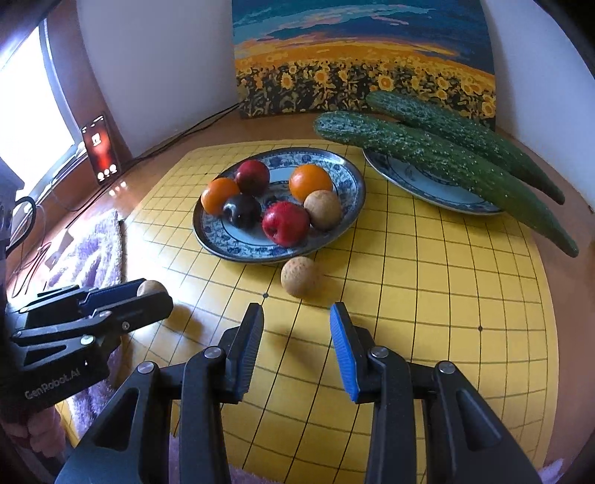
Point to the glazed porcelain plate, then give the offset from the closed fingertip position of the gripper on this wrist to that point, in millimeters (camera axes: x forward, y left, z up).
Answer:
(346, 175), offset (65, -42, 103)

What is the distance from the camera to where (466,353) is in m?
0.097

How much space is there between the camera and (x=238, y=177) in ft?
0.607

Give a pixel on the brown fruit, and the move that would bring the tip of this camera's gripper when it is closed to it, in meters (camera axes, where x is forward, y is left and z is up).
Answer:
(150,286), offset (-0.002, 0.099, 0.012)

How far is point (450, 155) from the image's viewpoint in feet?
0.442

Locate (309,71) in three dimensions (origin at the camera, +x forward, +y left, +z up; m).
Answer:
(0.308, -0.020, 0.309)

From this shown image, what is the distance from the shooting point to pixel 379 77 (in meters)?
0.284

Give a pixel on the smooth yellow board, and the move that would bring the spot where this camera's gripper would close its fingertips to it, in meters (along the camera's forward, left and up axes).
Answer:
(428,298), offset (-0.005, -0.080, 0.006)

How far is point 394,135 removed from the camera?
160mm

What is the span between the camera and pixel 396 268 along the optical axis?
0.142 metres

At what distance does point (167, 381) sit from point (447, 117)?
1.001 ft

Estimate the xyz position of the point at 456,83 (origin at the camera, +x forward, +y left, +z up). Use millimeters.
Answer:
(240, -268, 282)

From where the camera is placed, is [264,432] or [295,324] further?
[295,324]

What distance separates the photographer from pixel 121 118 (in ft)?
1.127

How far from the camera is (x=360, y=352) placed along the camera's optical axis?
7.9cm

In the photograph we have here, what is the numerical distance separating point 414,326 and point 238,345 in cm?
9.8

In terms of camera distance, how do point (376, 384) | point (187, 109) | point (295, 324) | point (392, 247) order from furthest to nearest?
point (187, 109) > point (392, 247) > point (295, 324) > point (376, 384)

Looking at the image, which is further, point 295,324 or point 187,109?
point 187,109

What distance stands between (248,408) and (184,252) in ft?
0.446
